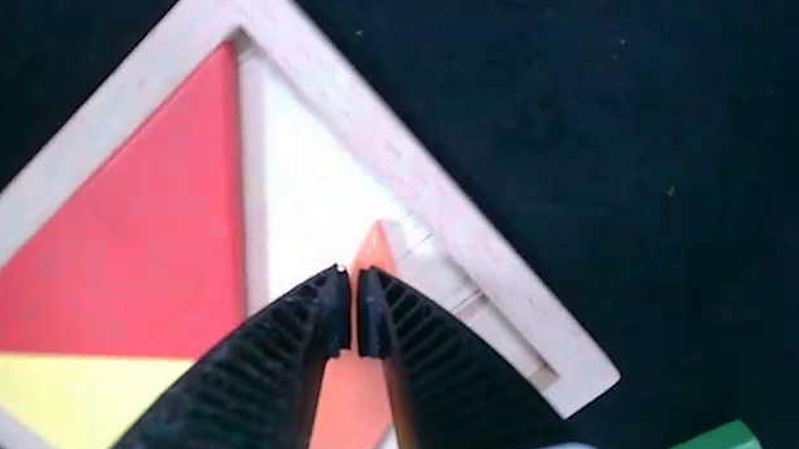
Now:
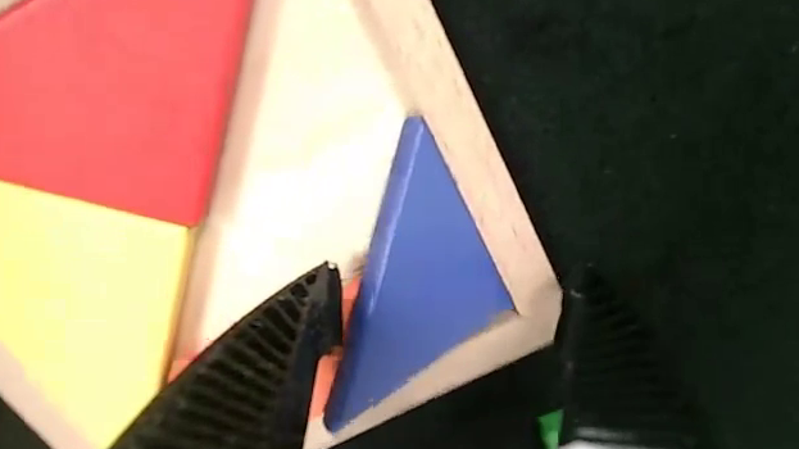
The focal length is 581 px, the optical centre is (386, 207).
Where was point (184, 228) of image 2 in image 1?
hidden
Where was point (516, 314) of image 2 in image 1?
[557, 376]
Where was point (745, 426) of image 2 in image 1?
out of view
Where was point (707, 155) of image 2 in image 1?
[717, 199]
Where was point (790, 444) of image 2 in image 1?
out of view
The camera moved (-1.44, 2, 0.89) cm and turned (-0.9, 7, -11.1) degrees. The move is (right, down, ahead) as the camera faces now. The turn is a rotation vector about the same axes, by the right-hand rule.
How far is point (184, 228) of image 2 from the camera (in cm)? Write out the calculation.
In image 1: hidden, so can't triangulate
Depth by eye ~ 12.0 cm
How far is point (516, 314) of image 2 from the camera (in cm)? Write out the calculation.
In image 1: (557, 376)
Lens distortion: small
Without the rotation = (557, 376) rotated by (0.9, -7, 11.1) degrees = (449, 384)
Shift in y = 384 - 314 = 70 px
Pixels from centre = 384 - 207 = 177 px
Depth = (focal length * move down - pixels from centre * move ahead) / shift = (581 * 2 - 177 * 0.89) / 70 = (1162 - 157.53) / 70 = 1004.47 / 70 = 14.3 cm
